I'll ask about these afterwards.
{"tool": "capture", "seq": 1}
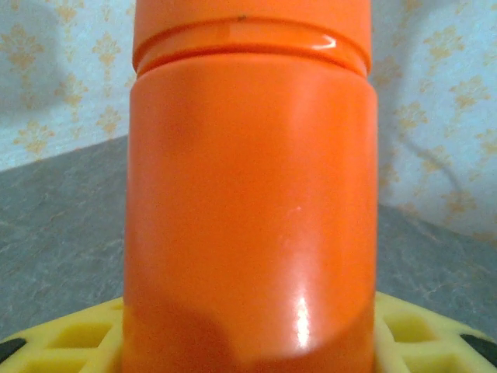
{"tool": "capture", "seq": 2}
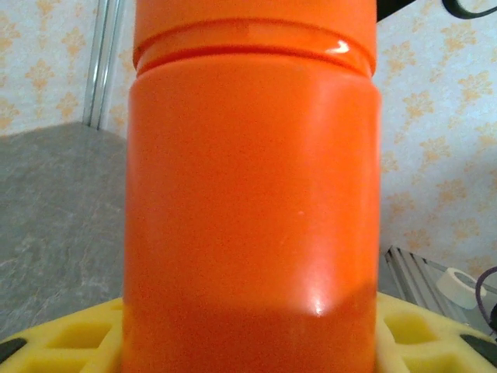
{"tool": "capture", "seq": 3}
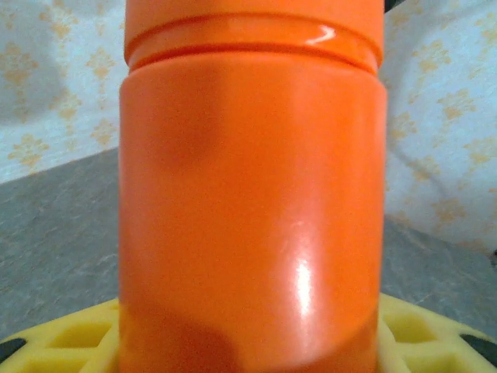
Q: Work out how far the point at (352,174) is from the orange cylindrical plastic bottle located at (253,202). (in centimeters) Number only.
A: 1.9
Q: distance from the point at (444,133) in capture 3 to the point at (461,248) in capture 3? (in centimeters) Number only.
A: 20.7
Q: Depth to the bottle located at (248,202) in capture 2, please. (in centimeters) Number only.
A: 5.0
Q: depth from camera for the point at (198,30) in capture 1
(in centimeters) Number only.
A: 5.3
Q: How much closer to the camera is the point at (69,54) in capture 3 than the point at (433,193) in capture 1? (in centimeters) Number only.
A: 11.7
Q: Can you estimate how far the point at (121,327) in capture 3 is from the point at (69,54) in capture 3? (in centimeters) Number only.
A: 52.9
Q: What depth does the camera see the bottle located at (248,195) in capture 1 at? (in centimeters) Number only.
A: 5.0
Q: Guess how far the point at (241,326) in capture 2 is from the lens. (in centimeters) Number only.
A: 5.1
